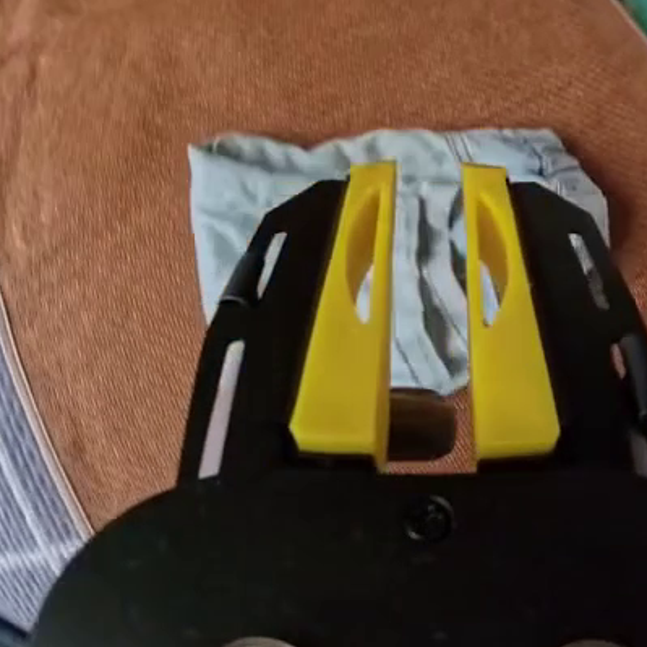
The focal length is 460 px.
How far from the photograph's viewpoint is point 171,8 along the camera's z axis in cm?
48.7

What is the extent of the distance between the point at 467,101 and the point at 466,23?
0.123 metres

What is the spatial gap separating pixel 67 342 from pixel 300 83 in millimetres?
398

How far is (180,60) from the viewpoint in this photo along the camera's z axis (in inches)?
19.18

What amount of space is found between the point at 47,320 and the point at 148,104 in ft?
0.889

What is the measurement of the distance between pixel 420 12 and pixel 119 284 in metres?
0.501

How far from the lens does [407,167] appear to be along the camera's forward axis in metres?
0.449

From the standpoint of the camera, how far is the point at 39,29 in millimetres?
485

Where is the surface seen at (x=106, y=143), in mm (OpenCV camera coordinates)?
(-264, -188, 485)

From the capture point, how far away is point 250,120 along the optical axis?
0.487 metres

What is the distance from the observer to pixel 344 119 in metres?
0.486

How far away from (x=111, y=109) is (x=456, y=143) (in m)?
0.414

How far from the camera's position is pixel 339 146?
18.25 inches

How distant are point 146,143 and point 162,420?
30.1 cm

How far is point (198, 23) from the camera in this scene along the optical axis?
0.487 meters

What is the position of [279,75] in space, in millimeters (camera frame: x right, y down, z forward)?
(-63, -286, 487)

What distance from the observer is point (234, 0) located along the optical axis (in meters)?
0.486

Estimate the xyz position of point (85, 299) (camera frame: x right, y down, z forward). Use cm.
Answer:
(-26.3, -1.1, 48.4)
